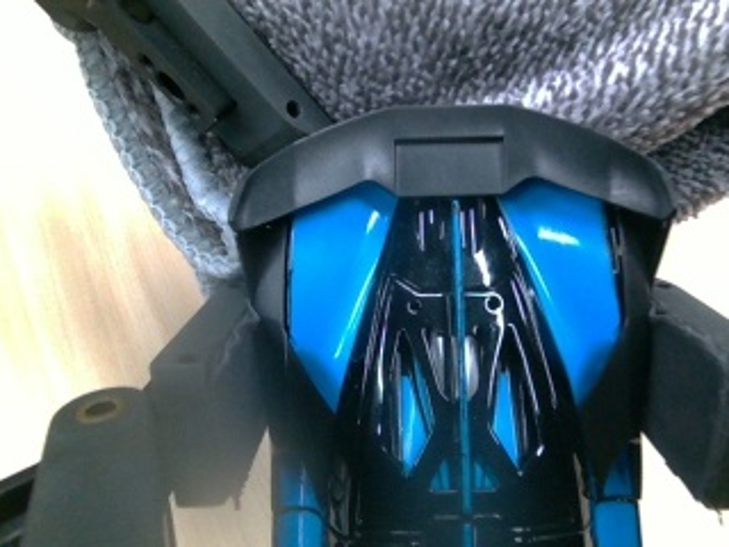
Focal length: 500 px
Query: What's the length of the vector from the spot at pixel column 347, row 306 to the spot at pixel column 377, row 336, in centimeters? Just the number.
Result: 0.6
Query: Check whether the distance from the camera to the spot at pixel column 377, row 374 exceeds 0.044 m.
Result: yes
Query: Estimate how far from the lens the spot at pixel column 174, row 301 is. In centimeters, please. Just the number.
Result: 20.4
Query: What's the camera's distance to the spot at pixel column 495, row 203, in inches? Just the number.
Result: 2.8
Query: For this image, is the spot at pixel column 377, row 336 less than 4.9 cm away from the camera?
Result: no
